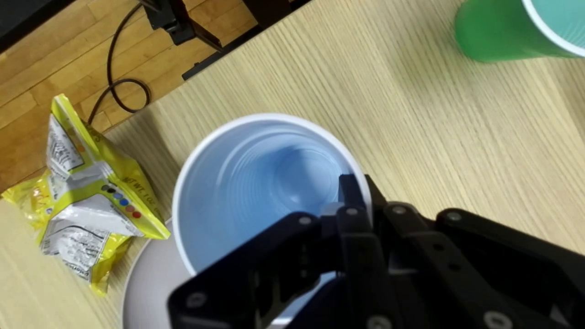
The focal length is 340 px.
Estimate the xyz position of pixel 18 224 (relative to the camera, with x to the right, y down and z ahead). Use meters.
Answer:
(-0.266, 0.058, 0.323)

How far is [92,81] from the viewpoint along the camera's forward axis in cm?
106.3

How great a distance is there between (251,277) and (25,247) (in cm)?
34.4

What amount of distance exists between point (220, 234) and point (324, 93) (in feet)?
0.498

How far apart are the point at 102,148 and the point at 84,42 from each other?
1015 mm

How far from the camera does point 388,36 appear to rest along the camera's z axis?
27.3 cm

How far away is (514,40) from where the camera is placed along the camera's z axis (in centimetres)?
18.9

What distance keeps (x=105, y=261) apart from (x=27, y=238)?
0.098 metres

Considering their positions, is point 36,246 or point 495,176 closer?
point 495,176

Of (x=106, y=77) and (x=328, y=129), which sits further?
(x=106, y=77)

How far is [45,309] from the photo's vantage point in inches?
13.13

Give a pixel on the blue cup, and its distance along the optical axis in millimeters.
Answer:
(274, 182), 254 millimeters

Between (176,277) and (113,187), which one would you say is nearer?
(113,187)

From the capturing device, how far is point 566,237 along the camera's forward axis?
286 mm

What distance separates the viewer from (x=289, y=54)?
0.282 meters

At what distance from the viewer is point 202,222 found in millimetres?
180

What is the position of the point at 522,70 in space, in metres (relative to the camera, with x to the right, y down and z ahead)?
(0.183, -0.076, 0.269)

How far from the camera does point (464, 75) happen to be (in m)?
0.273
